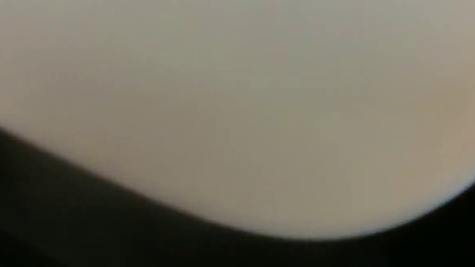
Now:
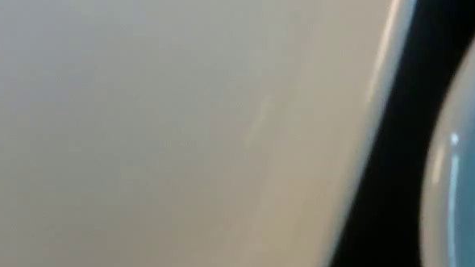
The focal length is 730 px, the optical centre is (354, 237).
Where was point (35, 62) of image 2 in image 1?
out of view
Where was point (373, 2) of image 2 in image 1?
out of view
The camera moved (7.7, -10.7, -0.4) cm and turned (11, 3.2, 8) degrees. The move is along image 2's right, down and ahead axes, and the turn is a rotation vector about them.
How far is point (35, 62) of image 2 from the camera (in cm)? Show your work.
In image 1: out of view, so can't triangulate
Depth ≈ 10.5 cm
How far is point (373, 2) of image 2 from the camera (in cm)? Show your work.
In image 1: out of view, so can't triangulate
Depth ≈ 11.4 cm
